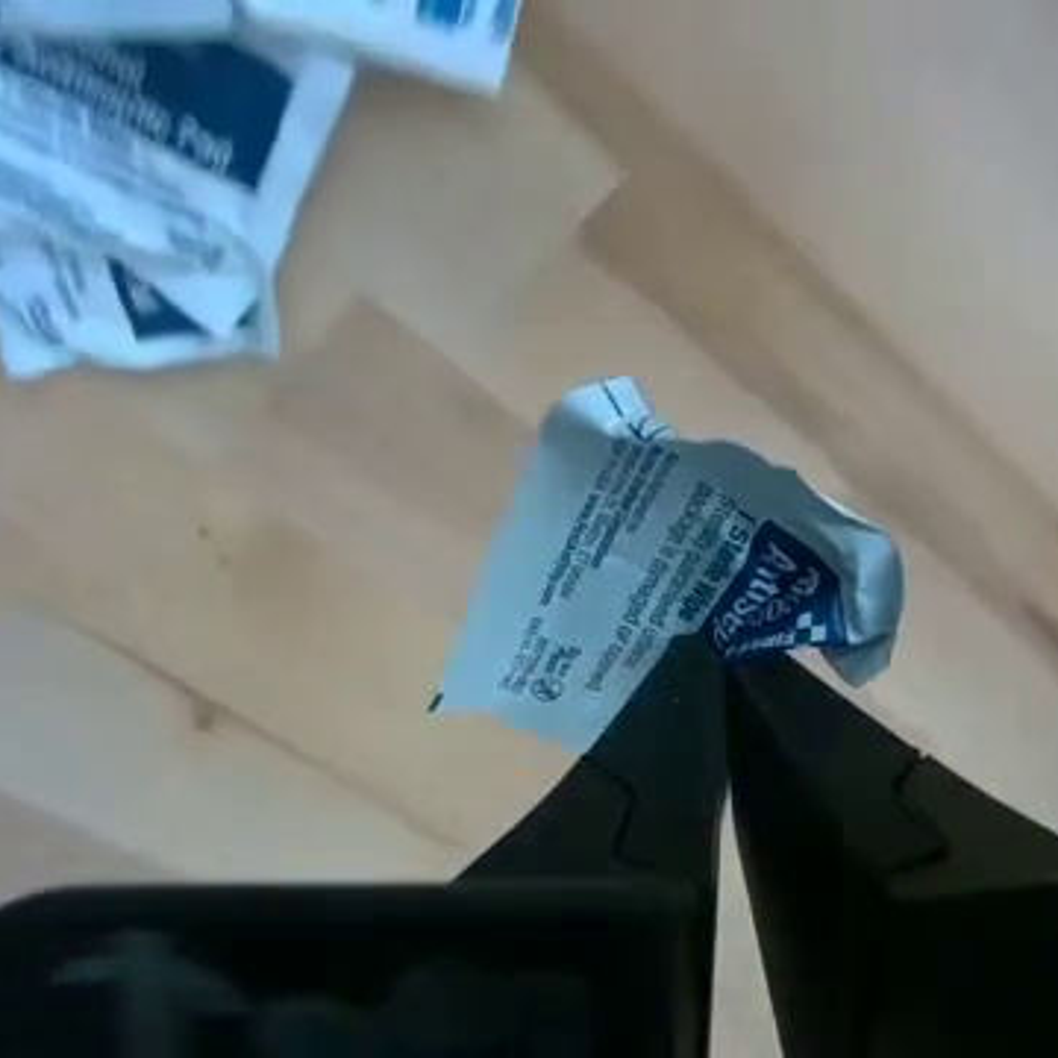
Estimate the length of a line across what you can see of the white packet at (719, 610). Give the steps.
True size ≈ 5.1 cm
Endpoints: (499, 532), (884, 669)
Apparent size = √((884 − 499)² + (669 − 532)²) = 409 px
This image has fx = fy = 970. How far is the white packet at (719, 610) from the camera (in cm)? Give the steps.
Distance from the camera = focal length × true size / apparent size = 970 × 5.1 / 409 = 12.1 cm
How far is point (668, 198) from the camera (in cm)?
16.2
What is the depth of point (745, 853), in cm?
9.4
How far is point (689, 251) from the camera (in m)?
0.168
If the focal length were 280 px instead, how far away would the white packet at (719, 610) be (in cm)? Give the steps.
Distance from the camera = focal length × true size / apparent size = 280 × 5.1 / 409 = 3.5 cm
